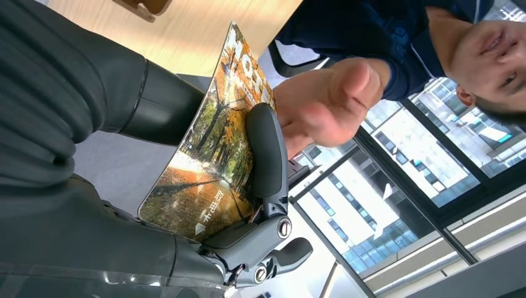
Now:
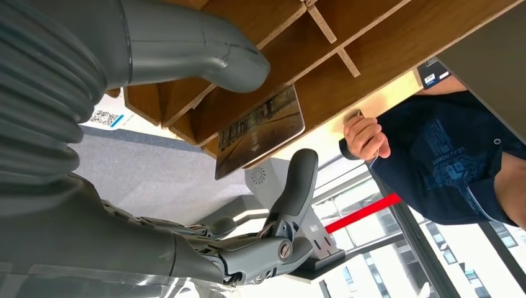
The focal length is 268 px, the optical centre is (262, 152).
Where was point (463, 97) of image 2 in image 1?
out of view
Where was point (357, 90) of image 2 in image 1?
out of view
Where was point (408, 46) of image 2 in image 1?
out of view
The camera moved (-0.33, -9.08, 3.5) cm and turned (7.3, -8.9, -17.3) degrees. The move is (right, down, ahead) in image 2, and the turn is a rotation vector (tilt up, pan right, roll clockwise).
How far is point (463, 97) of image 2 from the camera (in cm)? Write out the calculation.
Match in image 1: out of view, so can't triangulate
Depth: about 60.2 cm
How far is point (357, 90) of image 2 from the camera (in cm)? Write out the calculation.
Match in image 1: out of view, so can't triangulate
Depth: about 14.0 cm
